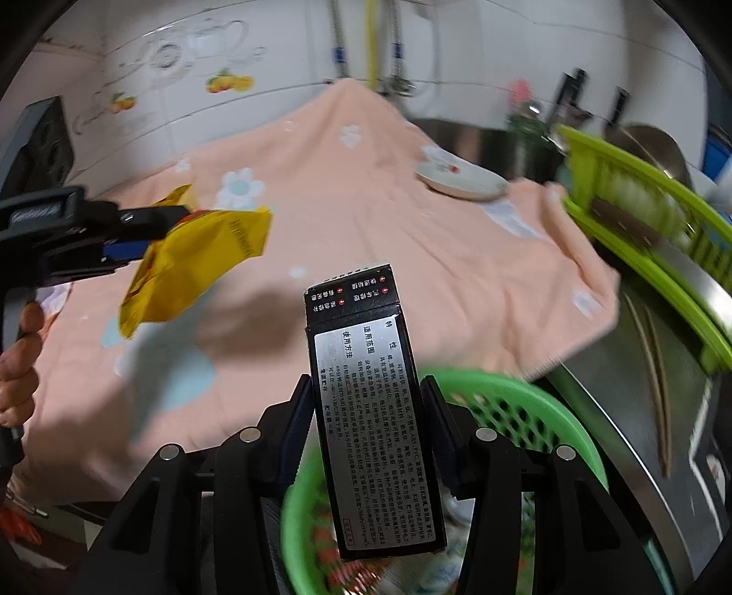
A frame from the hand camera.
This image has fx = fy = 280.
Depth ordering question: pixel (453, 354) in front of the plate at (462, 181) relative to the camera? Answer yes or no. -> Yes
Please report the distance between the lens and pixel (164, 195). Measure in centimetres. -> 43.7 cm
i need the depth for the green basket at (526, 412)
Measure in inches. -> 9.0 in
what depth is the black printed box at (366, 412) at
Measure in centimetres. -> 9.6 cm
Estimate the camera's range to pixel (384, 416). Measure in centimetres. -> 9.4 cm
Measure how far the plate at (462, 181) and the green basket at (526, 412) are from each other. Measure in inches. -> 17.6 in
